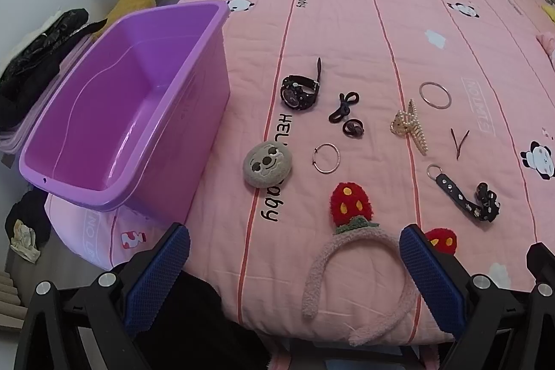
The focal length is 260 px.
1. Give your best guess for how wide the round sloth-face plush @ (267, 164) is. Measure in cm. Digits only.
7.2
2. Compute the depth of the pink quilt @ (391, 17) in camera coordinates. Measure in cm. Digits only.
62.8
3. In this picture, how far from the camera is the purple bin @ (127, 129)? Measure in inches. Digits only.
17.9
